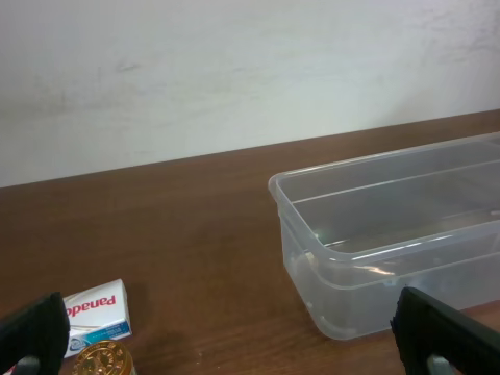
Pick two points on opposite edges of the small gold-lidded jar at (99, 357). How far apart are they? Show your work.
True span ≈ 3.7 cm
Endpoints: (77, 357), (131, 357)
Span in pixels = 131 − 77 = 54 px
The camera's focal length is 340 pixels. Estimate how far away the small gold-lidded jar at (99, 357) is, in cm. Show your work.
Distance from the camera = focal length × true span ÷ span in pixels = 340 × 3.7 ÷ 54 = 23.3 cm
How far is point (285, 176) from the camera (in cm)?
31.4
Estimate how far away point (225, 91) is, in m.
0.59
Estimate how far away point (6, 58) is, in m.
0.50
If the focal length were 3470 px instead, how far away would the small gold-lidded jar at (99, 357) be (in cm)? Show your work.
Distance from the camera = focal length × true span ÷ span in pixels = 3470 × 3.7 ÷ 54 = 237.8 cm
